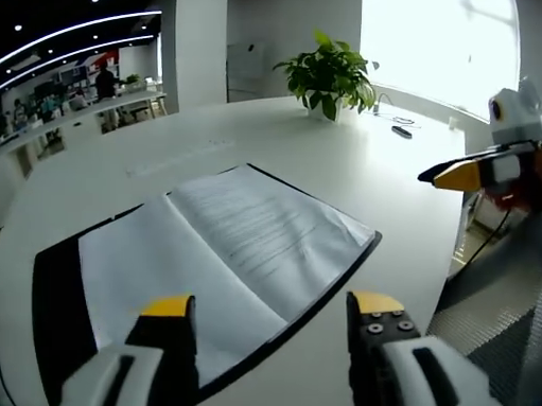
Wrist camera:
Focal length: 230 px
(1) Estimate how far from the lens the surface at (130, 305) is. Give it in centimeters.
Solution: Close to 19.2 cm.
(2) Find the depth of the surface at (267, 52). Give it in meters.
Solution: I'd estimate 2.730 m.
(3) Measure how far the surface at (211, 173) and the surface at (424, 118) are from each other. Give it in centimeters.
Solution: Around 162.8 cm, point to point.
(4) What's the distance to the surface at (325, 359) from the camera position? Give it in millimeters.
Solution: I'd say 164 mm.
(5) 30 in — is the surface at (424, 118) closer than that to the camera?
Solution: no
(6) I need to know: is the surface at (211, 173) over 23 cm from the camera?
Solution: yes
